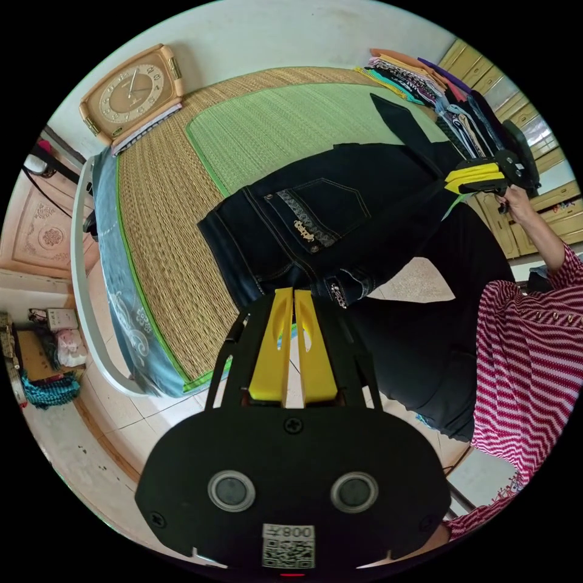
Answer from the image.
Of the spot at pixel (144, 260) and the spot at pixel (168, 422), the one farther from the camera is the spot at pixel (168, 422).
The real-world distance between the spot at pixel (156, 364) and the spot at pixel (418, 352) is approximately 56 centimeters.
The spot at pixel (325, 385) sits 7 centimeters from the camera.
